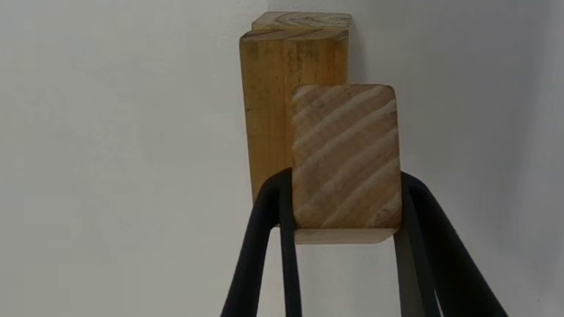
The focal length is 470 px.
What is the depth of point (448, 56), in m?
0.163
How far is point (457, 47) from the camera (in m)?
0.162
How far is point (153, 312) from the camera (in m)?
0.236
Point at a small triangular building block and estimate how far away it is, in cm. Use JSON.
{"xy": [345, 151], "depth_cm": 10.9}
